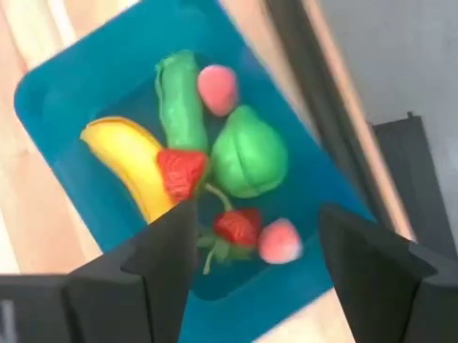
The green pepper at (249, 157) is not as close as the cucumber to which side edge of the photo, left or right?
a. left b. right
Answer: a
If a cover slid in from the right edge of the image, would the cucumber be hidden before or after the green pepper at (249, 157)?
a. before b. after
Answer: b
